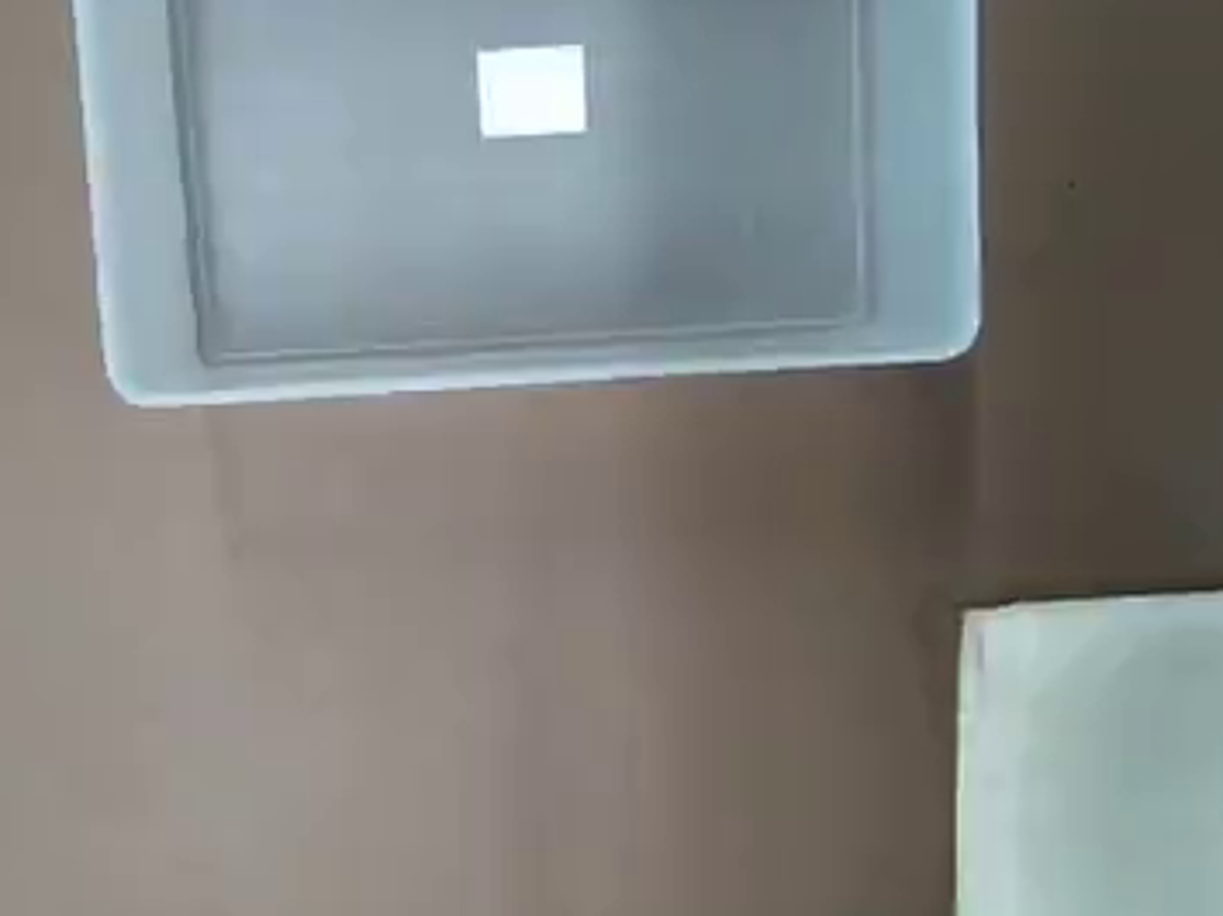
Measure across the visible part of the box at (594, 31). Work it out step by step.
Physical size: about 32.8 cm
Edges: (80, 60), (973, 10)
Size in the image = sqrt((973 - 80)^2 + (60 - 10)^2) = 894 px
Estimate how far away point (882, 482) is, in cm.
60.2
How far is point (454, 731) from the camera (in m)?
0.616
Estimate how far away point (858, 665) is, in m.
0.613
